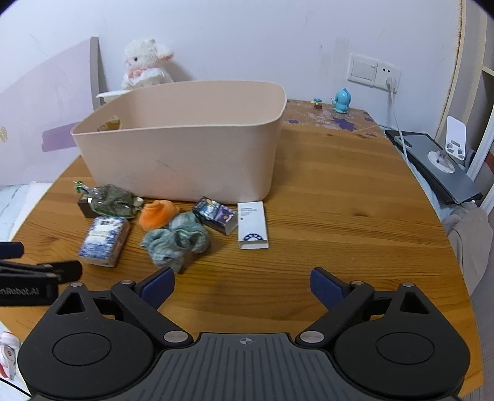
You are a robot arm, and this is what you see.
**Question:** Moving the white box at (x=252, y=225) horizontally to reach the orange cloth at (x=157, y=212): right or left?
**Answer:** left

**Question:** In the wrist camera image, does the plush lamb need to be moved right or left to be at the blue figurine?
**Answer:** right

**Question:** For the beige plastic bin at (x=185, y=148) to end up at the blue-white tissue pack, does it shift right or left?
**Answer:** left

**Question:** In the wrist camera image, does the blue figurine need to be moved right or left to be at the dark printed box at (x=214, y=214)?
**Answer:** left

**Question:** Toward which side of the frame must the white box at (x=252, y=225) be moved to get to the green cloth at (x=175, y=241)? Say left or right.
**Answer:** left

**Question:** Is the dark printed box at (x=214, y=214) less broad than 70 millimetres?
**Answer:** yep

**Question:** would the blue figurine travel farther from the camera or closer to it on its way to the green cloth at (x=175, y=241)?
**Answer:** closer

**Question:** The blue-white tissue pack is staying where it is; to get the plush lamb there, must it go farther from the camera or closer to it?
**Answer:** closer

